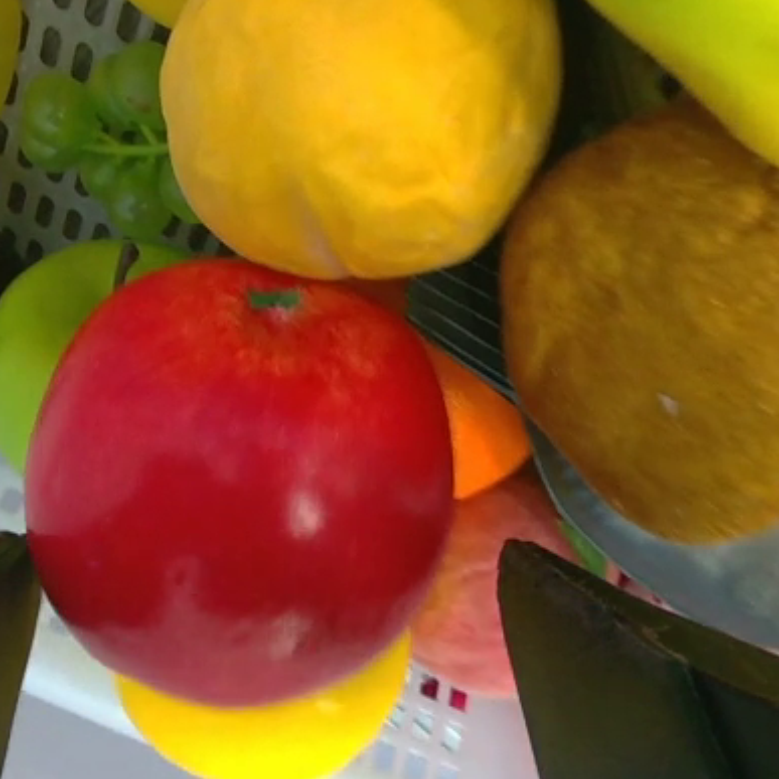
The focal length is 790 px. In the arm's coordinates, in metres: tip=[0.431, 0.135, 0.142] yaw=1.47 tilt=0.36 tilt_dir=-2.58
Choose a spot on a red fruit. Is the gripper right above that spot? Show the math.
Red fruit: pixel (240, 470)
Where the gripper would land: (267, 550)
Gap right in the image: about 0.002 m
Gap up in the image: about 0.032 m
Image right, in the arm's axes = (cos(yaw), sin(yaw)) = (cos(1.47), sin(1.47)) = (0.101, 0.995)
Image up, in the arm's axes = (-sin(yaw), cos(yaw)) = (-0.995, 0.101)
Move = gap right * image right + gap up * image up = 0.002 * (0.101, 0.995) + 0.032 * (-0.995, 0.101) = (-0.032, 0.005) m
Target = tip + move = (0.431, 0.135) + (-0.032, 0.005) = (0.399, 0.140) m
Length of the move = sqrt((-0.032)^2 + 0.005^2) = 0.032 m
Lined up (within 0.02 m)? 0.032 >= 0.02, so no
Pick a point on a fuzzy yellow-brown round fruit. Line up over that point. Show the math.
Fuzzy yellow-brown round fruit: pixel (361, 111)
Where the gripper would land: (267, 550)
Gap right in the image: about 0.014 m
Gap up in the image: about 0.078 m
Image right, in the arm's axes = (cos(yaw), sin(yaw)) = (cos(1.47), sin(1.47)) = (0.101, 0.995)
Image up, in the arm's axes = (-sin(yaw), cos(yaw)) = (-0.995, 0.101)
Move = gap right * image right + gap up * image up = 0.014 * (0.101, 0.995) + 0.078 * (-0.995, 0.101) = (-0.076, 0.022) m
Target = tip + move = (0.431, 0.135) + (-0.076, 0.022) = (0.355, 0.157) m
Length of the move = sqrt((-0.076)^2 + 0.022^2) = 0.079 m
Lined up to begin with (within 0.02 m)? 0.079 >= 0.02, so no
